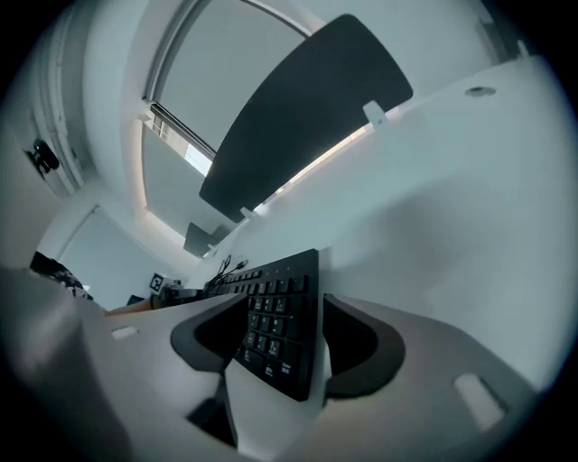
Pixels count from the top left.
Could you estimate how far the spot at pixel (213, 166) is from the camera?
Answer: About 41.0cm.
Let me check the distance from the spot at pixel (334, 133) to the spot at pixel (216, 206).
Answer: About 55.2cm.
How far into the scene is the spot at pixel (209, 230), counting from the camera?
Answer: About 117.1cm.
